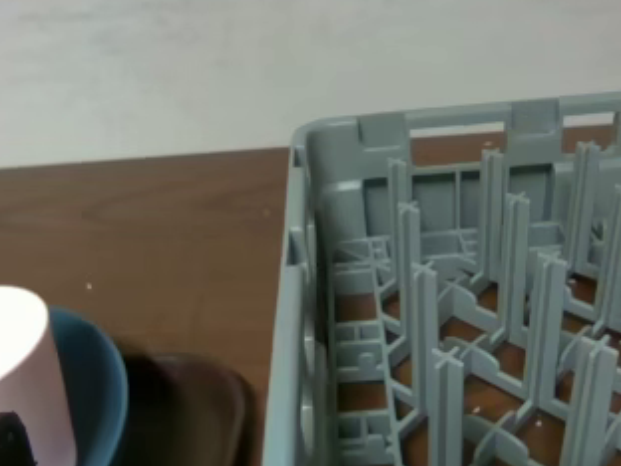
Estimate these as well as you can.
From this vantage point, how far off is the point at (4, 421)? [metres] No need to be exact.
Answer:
0.09 metres, roughly.
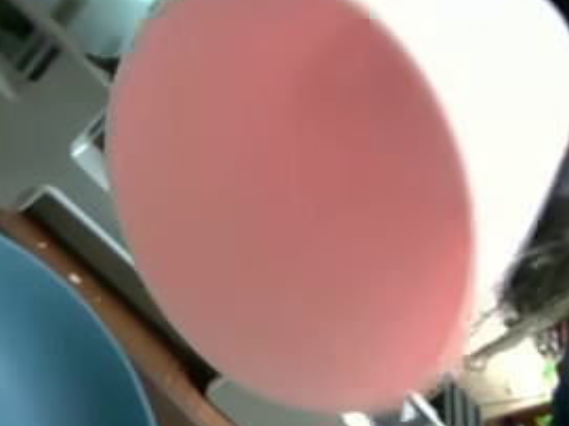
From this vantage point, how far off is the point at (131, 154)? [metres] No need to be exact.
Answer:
0.10 metres, roughly.
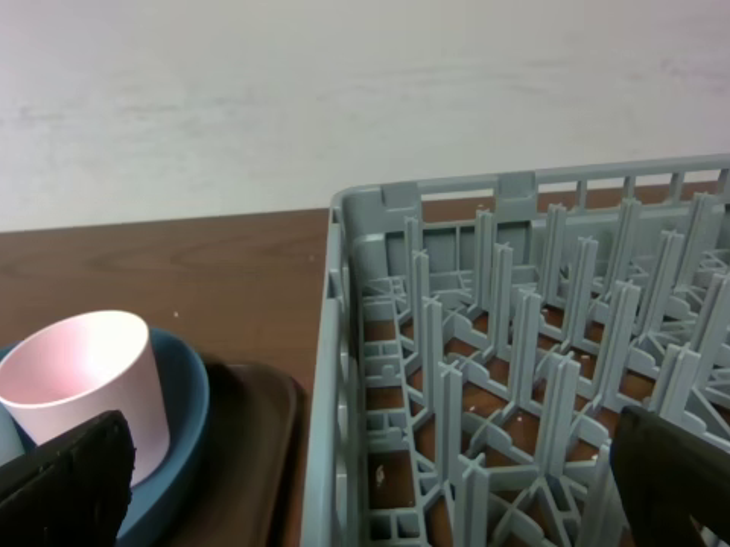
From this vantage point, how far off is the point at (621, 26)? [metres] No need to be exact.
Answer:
0.51 metres, roughly.
